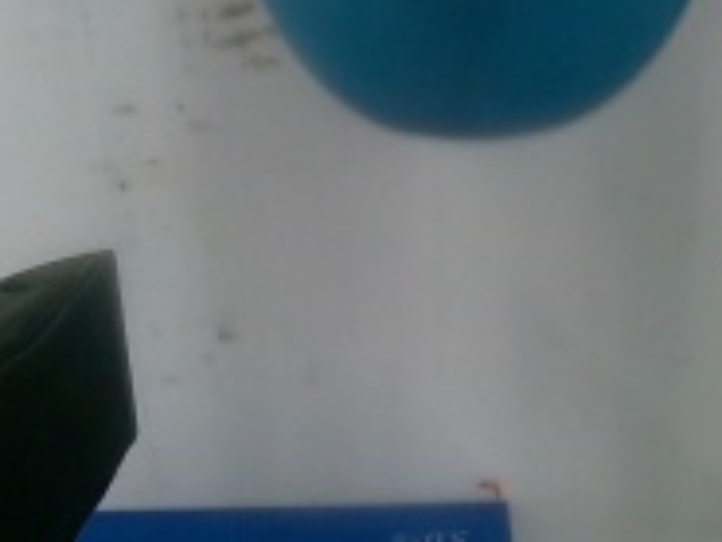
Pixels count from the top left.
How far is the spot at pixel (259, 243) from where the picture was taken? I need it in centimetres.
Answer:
36 centimeters
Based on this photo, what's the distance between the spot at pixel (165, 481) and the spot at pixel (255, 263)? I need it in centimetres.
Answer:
11 centimeters
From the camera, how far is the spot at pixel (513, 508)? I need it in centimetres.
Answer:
39 centimeters
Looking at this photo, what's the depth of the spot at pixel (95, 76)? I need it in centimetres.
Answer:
35 centimeters
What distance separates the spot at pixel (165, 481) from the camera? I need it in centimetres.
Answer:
40 centimeters
